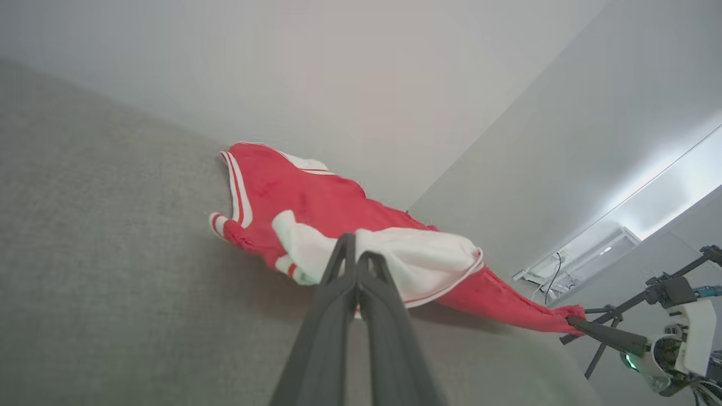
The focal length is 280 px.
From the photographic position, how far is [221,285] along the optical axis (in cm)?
19.3

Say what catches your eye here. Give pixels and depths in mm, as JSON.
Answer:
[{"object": "pale wall", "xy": [338, 73], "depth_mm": 513}]

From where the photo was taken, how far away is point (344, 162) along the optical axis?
25.44 inches

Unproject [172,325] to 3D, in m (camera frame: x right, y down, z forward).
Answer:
(-0.110, 0.077, 0.158)

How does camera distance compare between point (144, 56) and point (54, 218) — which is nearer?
point (54, 218)

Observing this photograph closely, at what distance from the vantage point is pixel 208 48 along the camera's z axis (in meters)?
0.441

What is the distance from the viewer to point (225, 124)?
1.729 feet

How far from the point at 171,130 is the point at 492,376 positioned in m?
0.455

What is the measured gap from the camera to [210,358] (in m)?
0.156

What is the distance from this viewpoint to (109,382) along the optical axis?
12.4cm

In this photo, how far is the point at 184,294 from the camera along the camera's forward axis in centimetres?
17.5

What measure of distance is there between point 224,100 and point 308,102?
15.2 centimetres

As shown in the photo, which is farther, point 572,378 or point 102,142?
point 572,378

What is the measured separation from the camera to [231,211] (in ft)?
0.830

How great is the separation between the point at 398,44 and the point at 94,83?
0.521 metres

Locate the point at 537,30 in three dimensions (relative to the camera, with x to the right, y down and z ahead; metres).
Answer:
(0.365, -0.334, 0.548)

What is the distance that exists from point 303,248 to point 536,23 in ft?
2.156

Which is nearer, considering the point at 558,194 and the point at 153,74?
the point at 153,74
